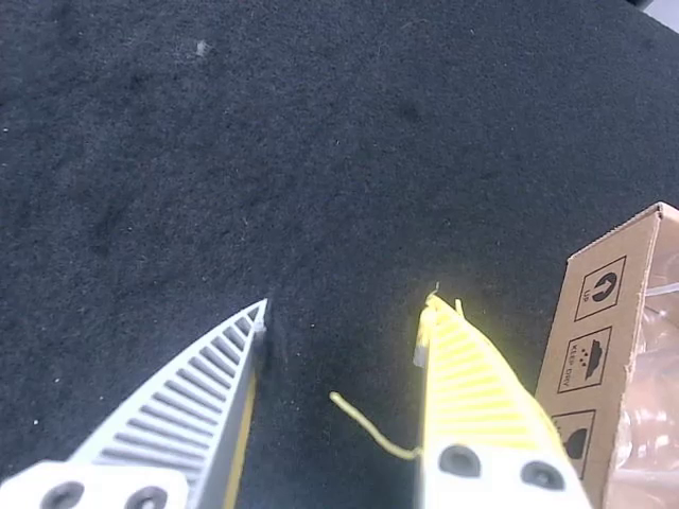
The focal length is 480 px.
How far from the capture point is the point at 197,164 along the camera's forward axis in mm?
208

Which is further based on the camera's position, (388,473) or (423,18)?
(423,18)

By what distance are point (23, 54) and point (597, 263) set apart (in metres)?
0.264

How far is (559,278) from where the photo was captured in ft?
0.737

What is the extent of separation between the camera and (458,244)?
22.0 cm

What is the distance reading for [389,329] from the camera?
0.196 metres

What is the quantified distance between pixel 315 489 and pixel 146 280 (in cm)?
9.7

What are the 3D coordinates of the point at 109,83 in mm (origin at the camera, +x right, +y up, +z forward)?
(-96, 73, 214)

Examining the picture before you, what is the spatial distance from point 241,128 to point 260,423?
12.7 cm

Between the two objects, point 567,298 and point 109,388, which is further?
point 567,298

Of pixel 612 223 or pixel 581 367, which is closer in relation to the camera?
pixel 581 367

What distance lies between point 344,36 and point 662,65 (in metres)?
0.228

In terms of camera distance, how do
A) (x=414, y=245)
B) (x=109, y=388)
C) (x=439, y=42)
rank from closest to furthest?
1. (x=109, y=388)
2. (x=414, y=245)
3. (x=439, y=42)

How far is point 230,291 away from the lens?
7.42 inches

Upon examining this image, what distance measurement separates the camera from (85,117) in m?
0.205

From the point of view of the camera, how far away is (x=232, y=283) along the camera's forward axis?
0.190 meters

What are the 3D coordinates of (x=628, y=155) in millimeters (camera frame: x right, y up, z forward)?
(169, 52, 272)

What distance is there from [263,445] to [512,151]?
18.7cm

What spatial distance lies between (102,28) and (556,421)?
25.5cm

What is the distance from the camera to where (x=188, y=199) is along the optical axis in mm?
200

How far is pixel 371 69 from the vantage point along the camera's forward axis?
0.253m

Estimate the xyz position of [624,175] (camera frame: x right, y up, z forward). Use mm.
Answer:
(162, 40, 264)

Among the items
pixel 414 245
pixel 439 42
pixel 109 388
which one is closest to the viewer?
pixel 109 388
